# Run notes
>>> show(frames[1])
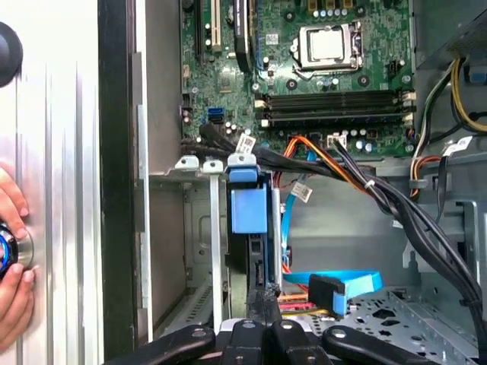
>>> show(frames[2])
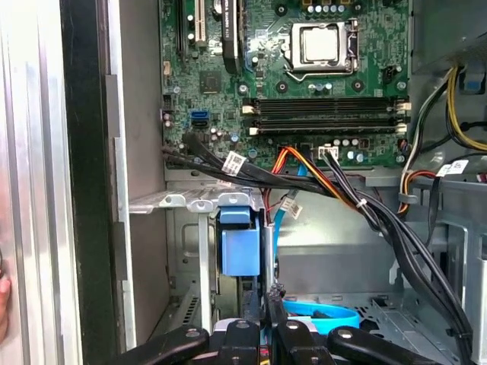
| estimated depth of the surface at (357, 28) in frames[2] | 29.2 cm |
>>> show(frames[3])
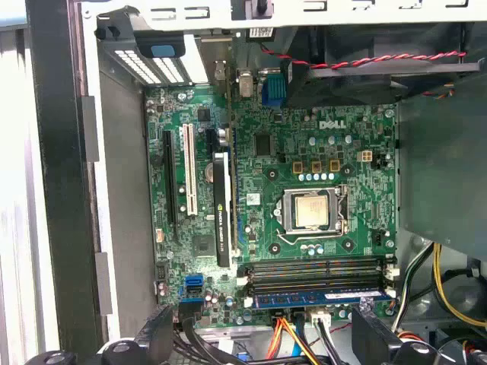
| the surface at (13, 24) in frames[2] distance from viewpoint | 31.6 cm |
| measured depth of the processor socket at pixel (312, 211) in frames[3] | 29.3 cm |
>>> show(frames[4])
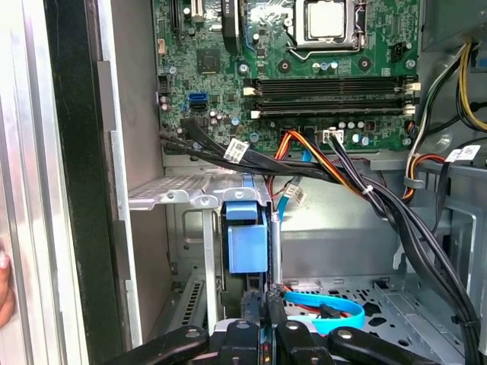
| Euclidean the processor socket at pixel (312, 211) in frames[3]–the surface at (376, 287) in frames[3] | 10.3 cm |
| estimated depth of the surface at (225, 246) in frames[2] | 16.8 cm |
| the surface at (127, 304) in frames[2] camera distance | 16.1 cm |
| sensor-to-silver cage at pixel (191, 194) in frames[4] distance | 16.4 cm |
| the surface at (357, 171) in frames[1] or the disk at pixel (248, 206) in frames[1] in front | the disk at pixel (248, 206) in frames[1] |
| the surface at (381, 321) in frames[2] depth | 29.1 cm |
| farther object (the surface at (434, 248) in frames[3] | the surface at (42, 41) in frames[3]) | the surface at (434, 248) in frames[3] |
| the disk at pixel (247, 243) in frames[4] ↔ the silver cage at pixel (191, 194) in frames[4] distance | 4.0 cm |
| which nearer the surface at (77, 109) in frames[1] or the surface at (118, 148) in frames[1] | the surface at (118, 148) in frames[1] |
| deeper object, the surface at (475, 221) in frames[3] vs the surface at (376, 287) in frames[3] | the surface at (376, 287) in frames[3] |
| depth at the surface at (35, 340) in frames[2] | 33.7 cm |
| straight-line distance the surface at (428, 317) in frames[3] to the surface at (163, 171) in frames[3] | 30.5 cm |
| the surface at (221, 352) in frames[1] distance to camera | 10.5 cm |
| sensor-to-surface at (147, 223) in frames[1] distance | 17.6 cm |
